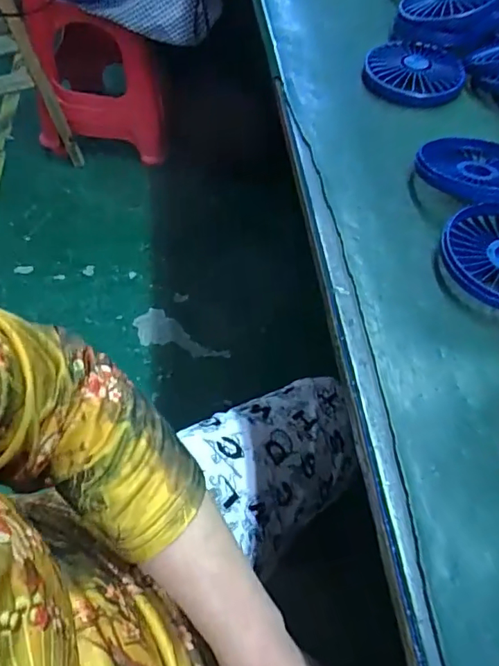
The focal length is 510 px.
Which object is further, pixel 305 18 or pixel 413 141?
pixel 305 18

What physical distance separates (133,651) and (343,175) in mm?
335

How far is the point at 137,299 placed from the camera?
1197mm

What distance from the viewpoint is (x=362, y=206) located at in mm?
370

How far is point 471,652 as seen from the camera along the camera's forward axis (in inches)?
8.59

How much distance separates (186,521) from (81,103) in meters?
1.282

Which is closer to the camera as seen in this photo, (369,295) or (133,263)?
(369,295)

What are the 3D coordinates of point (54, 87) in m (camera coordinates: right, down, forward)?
(-0.486, -0.610, 1.270)

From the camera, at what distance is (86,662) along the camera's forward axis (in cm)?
21.7

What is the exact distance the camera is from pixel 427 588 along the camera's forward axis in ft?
0.757

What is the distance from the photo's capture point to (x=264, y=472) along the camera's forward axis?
0.474 metres

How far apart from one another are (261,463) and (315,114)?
312mm

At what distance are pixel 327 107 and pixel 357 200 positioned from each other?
12.8 cm

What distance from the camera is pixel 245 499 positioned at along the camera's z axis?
1.495 ft

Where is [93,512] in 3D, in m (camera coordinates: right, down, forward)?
(-0.091, 0.104, 0.296)

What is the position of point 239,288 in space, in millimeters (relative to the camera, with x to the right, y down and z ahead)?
(-24, -107, 1224)

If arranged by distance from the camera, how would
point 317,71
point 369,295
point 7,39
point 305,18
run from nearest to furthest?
point 369,295 < point 317,71 < point 305,18 < point 7,39

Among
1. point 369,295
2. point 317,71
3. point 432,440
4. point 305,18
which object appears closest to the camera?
point 432,440

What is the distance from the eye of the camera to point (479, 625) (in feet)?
0.734

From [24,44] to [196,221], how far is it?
552 millimetres

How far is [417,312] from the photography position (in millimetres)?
318

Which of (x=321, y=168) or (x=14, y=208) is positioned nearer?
(x=321, y=168)

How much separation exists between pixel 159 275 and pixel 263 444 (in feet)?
2.752
